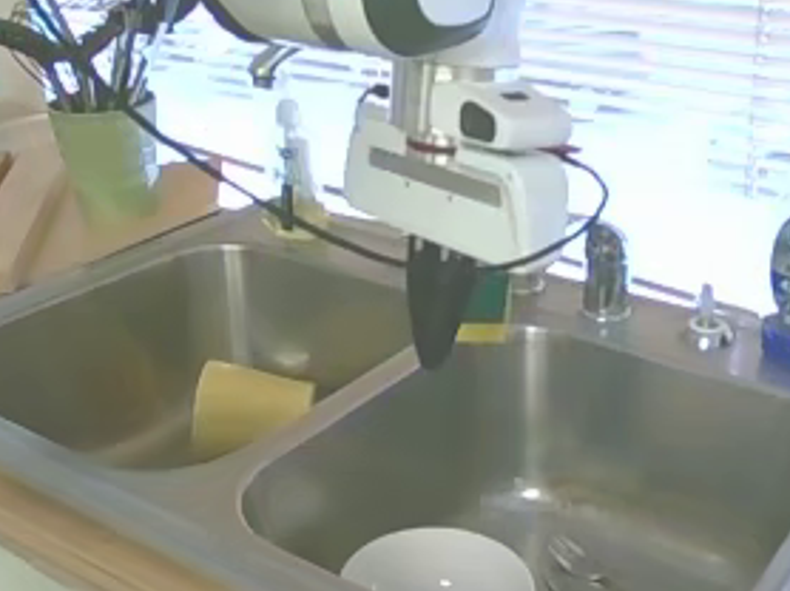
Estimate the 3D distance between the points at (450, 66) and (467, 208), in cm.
9.3
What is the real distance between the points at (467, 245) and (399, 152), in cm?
9.4
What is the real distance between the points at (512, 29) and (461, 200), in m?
0.116
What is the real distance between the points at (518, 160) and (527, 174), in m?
0.011
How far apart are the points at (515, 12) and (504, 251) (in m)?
0.156
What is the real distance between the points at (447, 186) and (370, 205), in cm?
8.7
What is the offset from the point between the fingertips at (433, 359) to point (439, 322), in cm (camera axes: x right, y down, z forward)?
0.5, -2.8, -2.7
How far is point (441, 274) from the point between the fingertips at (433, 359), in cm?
7.5
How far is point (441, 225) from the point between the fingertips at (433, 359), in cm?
11.2
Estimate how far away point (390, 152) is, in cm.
79.1
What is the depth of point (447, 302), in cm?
78.8
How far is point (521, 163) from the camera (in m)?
0.695
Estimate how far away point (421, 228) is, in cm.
77.5
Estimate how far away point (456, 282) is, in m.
0.784
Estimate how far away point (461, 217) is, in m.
0.742
